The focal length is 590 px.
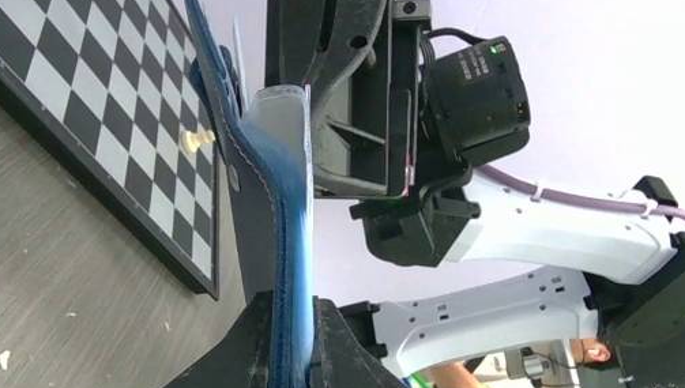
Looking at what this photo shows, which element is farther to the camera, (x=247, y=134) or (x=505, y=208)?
(x=505, y=208)

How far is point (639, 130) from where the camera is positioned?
2.651ft

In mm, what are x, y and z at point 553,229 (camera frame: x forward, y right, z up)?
(436, 152, -26)

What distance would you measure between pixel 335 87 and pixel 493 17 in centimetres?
57.5

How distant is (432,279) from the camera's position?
0.891m

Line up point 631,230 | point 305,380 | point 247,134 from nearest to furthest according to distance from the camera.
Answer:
point 305,380 < point 247,134 < point 631,230

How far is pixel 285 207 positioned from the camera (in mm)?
118

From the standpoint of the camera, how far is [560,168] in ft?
2.719

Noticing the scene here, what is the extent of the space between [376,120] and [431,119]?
4.29 inches

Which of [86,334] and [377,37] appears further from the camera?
[86,334]

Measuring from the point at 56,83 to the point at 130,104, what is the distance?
98mm

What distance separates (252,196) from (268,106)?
0.082ft

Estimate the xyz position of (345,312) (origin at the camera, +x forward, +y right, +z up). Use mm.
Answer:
(576, 2, -117)

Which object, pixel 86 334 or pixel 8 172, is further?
pixel 86 334

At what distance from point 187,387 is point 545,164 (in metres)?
0.807

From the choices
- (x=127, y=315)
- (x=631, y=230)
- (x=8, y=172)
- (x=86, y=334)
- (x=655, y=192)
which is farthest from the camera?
(x=655, y=192)

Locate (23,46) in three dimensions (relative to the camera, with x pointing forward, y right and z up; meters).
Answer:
(0.357, -0.198, 0.092)

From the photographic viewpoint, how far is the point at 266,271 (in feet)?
0.423

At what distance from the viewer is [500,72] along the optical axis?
35.5cm

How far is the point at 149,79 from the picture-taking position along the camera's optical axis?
526 millimetres

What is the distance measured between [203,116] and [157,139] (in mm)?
137

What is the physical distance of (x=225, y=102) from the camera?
143 millimetres

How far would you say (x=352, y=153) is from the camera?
0.264 metres
